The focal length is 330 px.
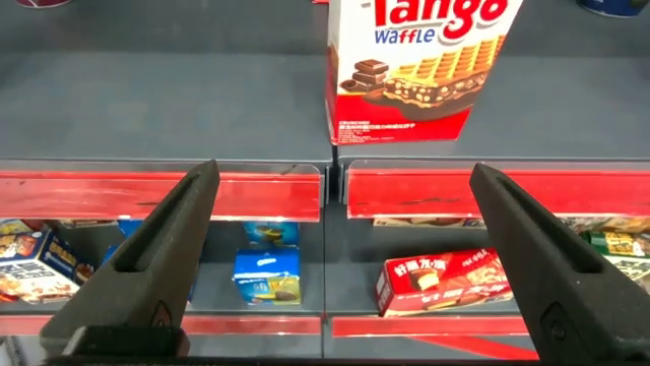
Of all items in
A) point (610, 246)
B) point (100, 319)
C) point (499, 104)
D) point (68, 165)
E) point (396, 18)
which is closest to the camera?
point (100, 319)

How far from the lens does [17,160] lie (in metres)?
0.245

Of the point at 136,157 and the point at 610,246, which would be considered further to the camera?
the point at 610,246

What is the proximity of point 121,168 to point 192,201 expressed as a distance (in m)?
0.184

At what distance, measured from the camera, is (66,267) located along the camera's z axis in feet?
1.726

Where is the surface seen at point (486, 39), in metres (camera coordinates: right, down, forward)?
(0.094, -0.081, 0.188)

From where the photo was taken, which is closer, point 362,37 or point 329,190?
point 362,37

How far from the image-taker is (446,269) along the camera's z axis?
50.7cm

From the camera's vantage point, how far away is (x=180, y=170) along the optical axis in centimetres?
24.6

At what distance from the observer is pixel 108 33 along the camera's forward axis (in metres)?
0.352

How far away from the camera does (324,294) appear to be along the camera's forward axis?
0.592 meters

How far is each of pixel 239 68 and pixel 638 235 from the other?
0.603 m

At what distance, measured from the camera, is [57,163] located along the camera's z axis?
245mm

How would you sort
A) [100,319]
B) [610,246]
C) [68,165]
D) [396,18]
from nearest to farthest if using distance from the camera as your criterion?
[100,319] → [396,18] → [68,165] → [610,246]

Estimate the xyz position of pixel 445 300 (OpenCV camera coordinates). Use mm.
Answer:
(196, 189, 527)

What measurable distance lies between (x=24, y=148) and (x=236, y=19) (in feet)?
0.763

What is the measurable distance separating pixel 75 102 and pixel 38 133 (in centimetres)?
4.1

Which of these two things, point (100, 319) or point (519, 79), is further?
point (519, 79)

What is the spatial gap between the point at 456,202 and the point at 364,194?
0.232ft

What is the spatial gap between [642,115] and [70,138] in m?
0.464

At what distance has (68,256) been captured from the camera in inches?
20.88

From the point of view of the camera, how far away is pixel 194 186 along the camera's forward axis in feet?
0.339

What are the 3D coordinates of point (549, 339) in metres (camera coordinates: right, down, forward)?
(0.056, 0.039, 0.081)
